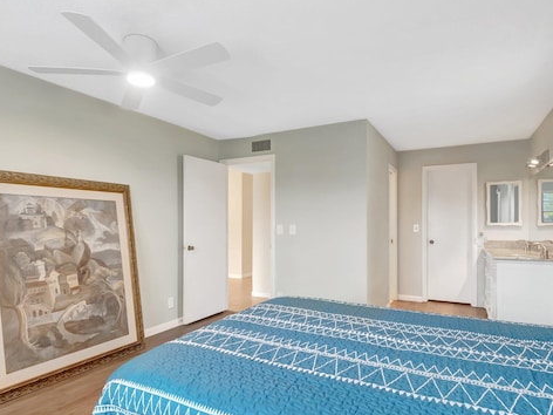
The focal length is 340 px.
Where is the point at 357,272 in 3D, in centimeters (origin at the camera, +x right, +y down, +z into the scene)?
(86, 69, 362)

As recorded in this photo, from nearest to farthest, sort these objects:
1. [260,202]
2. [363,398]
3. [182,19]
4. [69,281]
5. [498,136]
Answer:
[363,398]
[182,19]
[69,281]
[498,136]
[260,202]

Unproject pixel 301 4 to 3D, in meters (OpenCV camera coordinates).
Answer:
(0.13, -1.02, 1.72)

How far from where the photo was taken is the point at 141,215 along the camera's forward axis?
11.4 feet

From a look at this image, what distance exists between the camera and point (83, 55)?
2212mm

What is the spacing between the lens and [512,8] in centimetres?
176

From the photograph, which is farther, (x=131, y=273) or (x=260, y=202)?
(x=260, y=202)

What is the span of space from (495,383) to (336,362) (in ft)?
1.71

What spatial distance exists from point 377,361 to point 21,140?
286cm

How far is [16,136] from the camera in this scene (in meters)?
2.54

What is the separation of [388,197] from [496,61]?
2.45 m

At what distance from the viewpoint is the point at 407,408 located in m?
1.00

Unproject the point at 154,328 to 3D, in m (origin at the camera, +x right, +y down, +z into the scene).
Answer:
(-1.28, 1.26, 3.54)

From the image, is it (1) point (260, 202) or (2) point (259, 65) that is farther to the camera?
(1) point (260, 202)

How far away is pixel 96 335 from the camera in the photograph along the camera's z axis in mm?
2875

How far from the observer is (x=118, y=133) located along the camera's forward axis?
3263 mm

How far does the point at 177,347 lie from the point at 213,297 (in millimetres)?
2800

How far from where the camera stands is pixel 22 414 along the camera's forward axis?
2.11 meters

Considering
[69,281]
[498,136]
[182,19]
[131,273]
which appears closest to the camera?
[182,19]

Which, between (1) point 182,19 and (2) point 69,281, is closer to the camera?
(1) point 182,19

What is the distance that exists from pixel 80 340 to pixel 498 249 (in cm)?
478

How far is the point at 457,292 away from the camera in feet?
16.4

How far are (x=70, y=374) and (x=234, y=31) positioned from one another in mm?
2756
